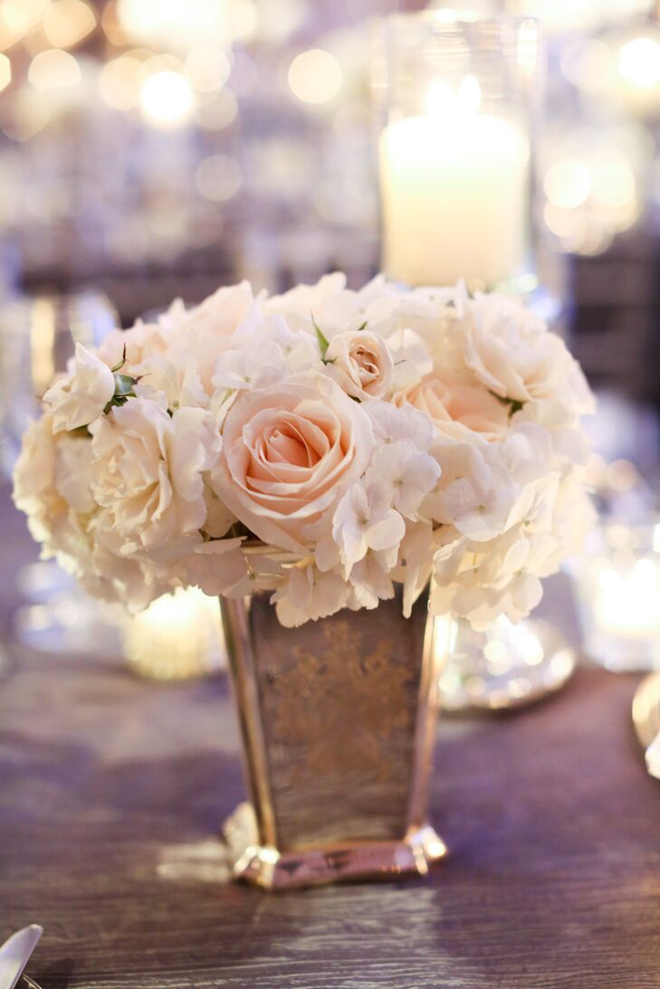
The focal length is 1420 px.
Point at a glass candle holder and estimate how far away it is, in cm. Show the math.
Position in the image: (458, 149)
Endpoints: (454, 14), (470, 288)
Apparent size = √((470 - 454)² + (288 - 14)²) = 274 px
Physical size ≈ 15.6 cm
Depth = focal length × physical size / apparent size = 1420 × 15.6 / 274 = 80.8 cm
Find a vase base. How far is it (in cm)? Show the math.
Position in the image: (328, 858)
Endpoints: (233, 858), (443, 858)
Apparent size = 443 - 233 = 210 px
Physical size ≈ 10.2 cm
Depth = focal length × physical size / apparent size = 1420 × 10.2 / 210 = 69.0 cm
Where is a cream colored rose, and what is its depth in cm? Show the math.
Position in the image: (291, 456)
Endpoints: (247, 525), (337, 385)
Apparent size = √((337 - 247)² + (525 - 385)²) = 166 px
Physical size ≈ 6.7 cm
Depth = focal length × physical size / apparent size = 1420 × 6.7 / 166 = 57.3 cm
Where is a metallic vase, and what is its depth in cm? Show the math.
Position in the image: (334, 744)
Endpoints: (332, 880), (340, 612)
Apparent size = √((340 - 332)² + (880 - 612)²) = 268 px
Physical size ≈ 12.8 cm
Depth = focal length × physical size / apparent size = 1420 × 12.8 / 268 = 67.8 cm
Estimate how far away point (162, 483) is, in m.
0.561
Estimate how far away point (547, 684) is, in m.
0.839
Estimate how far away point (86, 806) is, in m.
0.752
